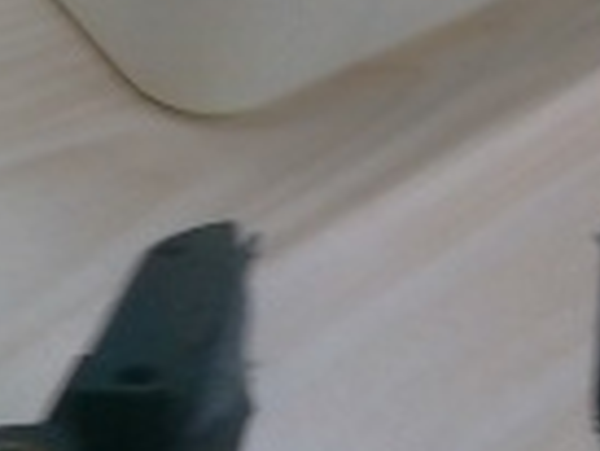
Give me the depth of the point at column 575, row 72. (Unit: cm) around 28 cm
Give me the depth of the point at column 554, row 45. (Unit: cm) around 29 cm
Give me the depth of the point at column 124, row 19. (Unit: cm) around 22 cm
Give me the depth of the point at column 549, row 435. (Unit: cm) around 20 cm
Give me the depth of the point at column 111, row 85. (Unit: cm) around 24 cm
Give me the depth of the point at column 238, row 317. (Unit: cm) around 9 cm
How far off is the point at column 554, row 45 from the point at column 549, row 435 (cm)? around 13 cm
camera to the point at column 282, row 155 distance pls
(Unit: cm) around 24 cm
